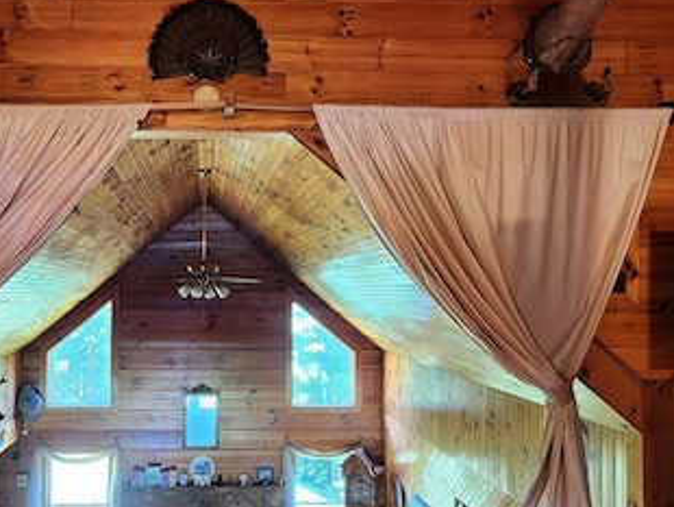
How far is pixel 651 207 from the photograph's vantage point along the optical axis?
108 inches

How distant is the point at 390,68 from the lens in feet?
8.17

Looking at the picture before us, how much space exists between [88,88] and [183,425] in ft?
17.6

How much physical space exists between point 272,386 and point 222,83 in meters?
5.25

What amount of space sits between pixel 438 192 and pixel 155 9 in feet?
4.08

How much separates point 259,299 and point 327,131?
16.2ft

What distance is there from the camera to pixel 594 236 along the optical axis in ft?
8.22

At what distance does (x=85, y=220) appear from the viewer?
369 centimetres

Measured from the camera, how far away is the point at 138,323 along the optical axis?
6806mm

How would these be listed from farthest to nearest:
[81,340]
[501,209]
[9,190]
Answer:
1. [81,340]
2. [501,209]
3. [9,190]

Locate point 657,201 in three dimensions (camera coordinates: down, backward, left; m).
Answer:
(-0.20, -2.75, -1.22)

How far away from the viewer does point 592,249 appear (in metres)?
2.50

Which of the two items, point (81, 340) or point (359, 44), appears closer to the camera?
point (359, 44)

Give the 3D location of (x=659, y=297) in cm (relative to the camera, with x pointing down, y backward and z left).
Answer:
(18, -273, -123)

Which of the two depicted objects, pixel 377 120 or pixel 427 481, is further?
pixel 427 481

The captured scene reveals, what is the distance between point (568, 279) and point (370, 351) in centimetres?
497

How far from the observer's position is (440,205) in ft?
7.77

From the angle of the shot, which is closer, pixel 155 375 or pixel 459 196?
pixel 459 196

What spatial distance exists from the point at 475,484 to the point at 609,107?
2.86m

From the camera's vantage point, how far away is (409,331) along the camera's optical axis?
4.86 metres

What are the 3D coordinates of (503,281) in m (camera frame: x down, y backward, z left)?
(0.11, -2.40, -0.57)

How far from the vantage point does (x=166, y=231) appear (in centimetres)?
686

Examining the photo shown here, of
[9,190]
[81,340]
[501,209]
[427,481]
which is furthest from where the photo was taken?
[81,340]
